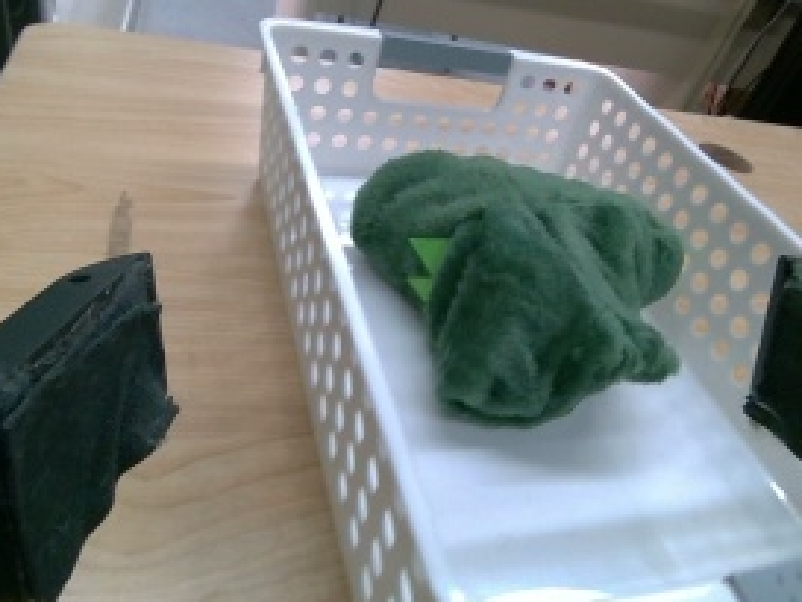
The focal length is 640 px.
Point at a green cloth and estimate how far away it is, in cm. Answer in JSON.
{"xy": [533, 256], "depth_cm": 23.8}
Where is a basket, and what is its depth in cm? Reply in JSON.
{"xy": [633, 509], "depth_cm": 24.2}
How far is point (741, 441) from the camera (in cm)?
28.2
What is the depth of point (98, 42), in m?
0.426
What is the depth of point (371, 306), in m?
0.291
